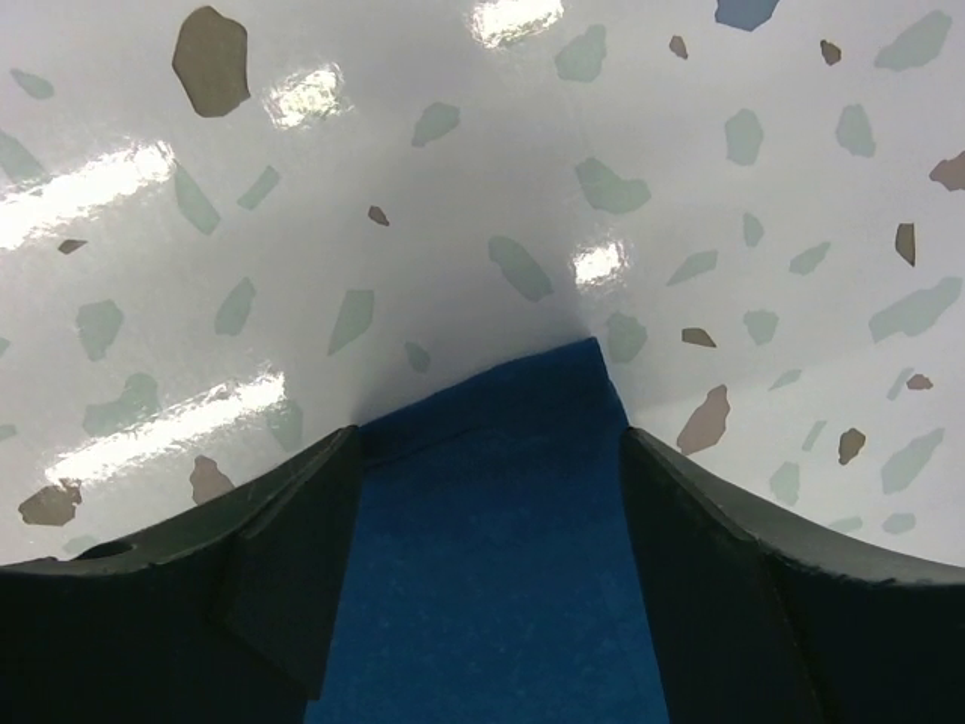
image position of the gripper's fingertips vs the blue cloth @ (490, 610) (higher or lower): Higher.
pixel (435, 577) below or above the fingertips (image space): Below.
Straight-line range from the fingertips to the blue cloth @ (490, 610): 62 mm.
